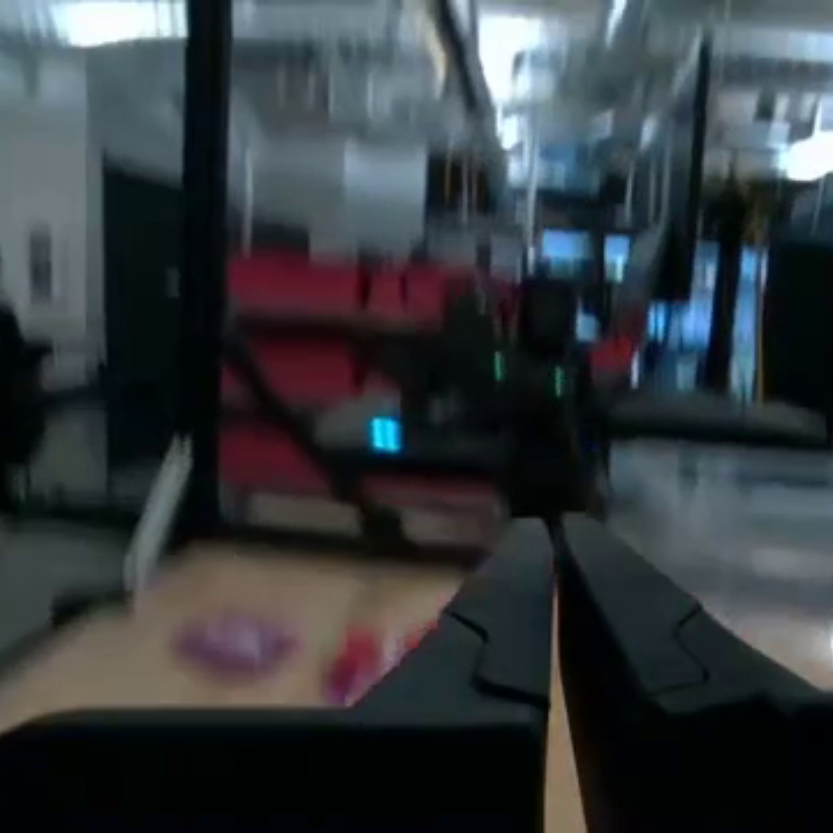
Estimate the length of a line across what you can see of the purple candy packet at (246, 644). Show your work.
Actual size ≈ 8.6 cm
Edges: (177, 644), (292, 644)
Size in the image = 292 - 177 = 115 px
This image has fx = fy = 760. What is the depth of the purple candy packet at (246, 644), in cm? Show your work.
Depth = focal length · actual size / size in the image = 760 · 8.6 / 115 = 56.8 cm
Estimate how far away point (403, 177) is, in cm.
466.2
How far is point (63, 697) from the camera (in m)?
0.49
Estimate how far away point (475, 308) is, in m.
0.67
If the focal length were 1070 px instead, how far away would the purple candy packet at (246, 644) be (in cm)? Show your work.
Depth = focal length · actual size / size in the image = 1070 · 8.6 / 115 = 80.0 cm
